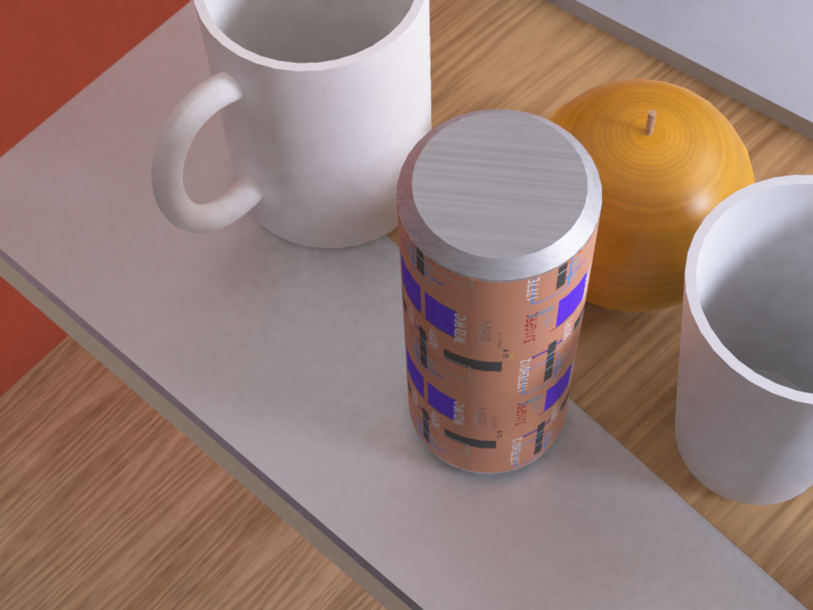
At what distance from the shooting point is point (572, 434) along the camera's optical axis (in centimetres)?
47.4

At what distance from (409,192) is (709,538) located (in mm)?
169

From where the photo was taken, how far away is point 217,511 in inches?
49.31

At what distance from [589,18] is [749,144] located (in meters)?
0.082

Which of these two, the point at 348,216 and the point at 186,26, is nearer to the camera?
the point at 348,216

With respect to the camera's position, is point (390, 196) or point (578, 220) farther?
point (390, 196)

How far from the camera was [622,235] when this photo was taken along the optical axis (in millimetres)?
441

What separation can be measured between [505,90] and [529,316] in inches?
7.56

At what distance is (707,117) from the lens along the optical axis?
17.84 inches

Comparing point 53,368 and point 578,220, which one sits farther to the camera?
point 53,368

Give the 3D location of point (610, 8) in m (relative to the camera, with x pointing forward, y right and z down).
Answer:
(0.551, 0.079, -0.115)

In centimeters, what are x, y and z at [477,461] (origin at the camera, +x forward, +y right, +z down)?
(45.5, 2.3, 5.0)

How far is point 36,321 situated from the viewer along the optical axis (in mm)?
1284

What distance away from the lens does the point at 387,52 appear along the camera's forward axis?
429 millimetres

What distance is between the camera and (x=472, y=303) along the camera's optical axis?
14.38 inches

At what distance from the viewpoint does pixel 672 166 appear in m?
0.440

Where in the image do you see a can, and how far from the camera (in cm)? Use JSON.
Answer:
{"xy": [494, 283], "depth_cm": 35.4}

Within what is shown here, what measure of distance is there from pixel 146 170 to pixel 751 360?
0.231 m
